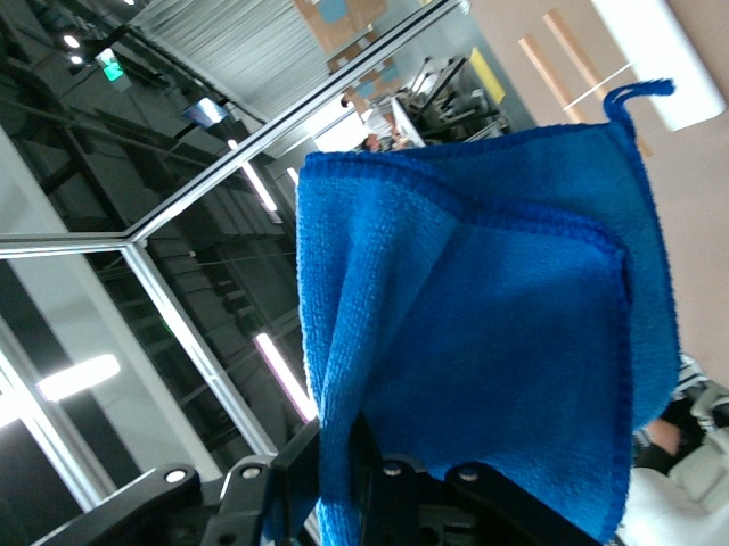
Question: Determine whether pixel x=504, y=155 is positioned at a distance of less than 100 millimetres from the camera. Reply YES or NO.
Answer: NO.

Question: From where this photo was taken, how far away is pixel x=371, y=261 in millimetres?
Answer: 130 millimetres.

Question: Pixel x=574, y=23 and pixel x=546, y=243: which one is nearer to the camera?
Answer: Pixel x=546, y=243.

